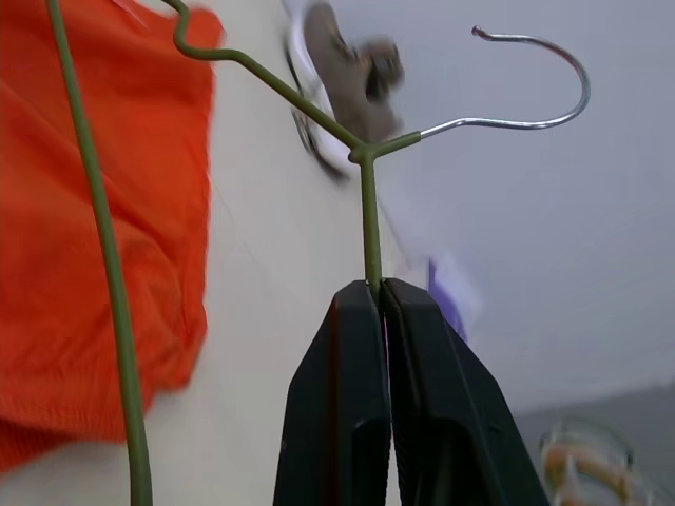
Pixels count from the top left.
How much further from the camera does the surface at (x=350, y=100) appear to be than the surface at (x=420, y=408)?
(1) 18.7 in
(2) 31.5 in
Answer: (1)
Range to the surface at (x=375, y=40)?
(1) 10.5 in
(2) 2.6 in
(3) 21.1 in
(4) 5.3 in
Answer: (3)
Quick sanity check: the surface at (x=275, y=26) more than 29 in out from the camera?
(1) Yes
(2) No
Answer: (2)
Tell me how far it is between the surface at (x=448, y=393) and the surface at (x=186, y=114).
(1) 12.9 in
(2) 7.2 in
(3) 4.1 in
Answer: (1)
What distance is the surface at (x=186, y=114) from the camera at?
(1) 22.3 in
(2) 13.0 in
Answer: (2)
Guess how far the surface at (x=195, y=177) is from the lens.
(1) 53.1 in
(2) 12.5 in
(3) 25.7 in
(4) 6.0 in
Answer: (2)
